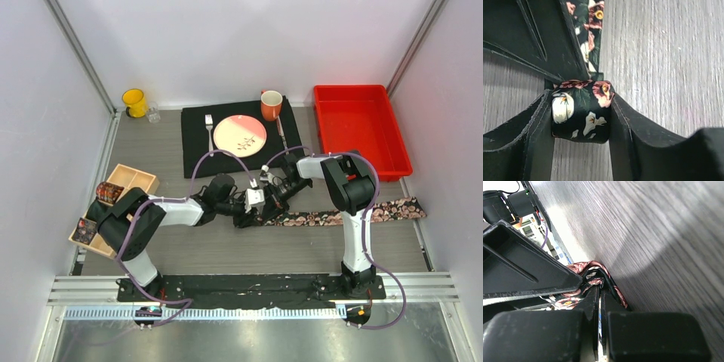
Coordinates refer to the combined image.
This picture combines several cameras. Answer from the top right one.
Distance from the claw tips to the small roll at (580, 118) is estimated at 0.024 metres.
